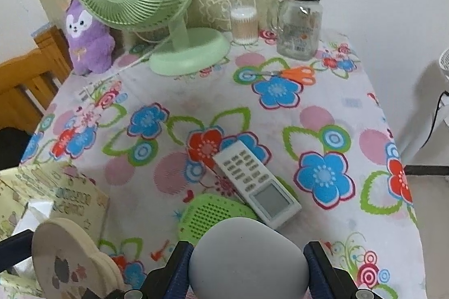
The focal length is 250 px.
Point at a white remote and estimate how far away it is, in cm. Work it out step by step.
Location: (260, 189)
Endpoints: (241, 196), (269, 171)
Span in the image = sqrt((269 - 241)**2 + (196 - 171)**2) = 38 px
Real span ~ 4.5 cm
Distance = focal length * real span / span in the image = 250 * 4.5 / 38 = 29.6 cm
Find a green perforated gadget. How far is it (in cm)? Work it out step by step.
Location: (206, 209)
Endpoints: (179, 227), (239, 202)
Span in the image = sqrt((239 - 179)**2 + (227 - 202)**2) = 65 px
Real span ~ 7.7 cm
Distance = focal length * real span / span in the image = 250 * 7.7 / 65 = 29.6 cm
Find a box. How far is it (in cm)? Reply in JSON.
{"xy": [77, 198], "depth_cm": 24.1}
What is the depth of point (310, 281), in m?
0.10
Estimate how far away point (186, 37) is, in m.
0.43
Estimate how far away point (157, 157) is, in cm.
34.2
